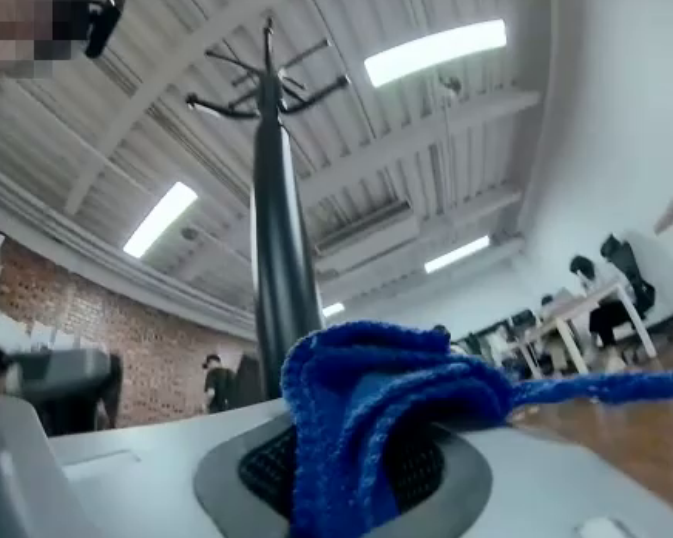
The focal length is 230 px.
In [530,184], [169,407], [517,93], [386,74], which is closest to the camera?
[386,74]

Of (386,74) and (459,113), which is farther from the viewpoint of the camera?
(459,113)

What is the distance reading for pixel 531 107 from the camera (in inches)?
82.08

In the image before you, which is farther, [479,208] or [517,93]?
[479,208]

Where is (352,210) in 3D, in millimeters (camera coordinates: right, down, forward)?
(225, -834, 3237)

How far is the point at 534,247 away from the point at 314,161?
165.70 inches

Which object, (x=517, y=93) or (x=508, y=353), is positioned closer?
(x=517, y=93)

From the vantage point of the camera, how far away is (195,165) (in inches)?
84.72

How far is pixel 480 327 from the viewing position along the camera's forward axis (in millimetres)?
4256

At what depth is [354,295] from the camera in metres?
5.18

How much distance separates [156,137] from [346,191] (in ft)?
7.29

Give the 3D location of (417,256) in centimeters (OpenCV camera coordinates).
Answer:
(162.8, -25.5, 450.5)

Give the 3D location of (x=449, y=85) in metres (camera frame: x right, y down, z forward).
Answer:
(0.926, -1.549, 1.529)

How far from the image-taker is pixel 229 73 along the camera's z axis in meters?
1.56

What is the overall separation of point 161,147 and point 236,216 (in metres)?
1.20

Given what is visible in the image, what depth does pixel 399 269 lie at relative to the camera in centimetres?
470.4

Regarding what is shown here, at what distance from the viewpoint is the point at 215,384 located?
7.733ft

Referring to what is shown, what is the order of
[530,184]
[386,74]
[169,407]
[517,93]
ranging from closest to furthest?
[386,74]
[517,93]
[169,407]
[530,184]

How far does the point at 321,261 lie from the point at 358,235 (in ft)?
2.22

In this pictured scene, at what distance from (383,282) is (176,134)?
14.550ft

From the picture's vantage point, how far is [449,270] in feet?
14.87

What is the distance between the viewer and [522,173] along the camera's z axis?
9.767 feet

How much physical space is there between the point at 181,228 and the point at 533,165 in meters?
4.65
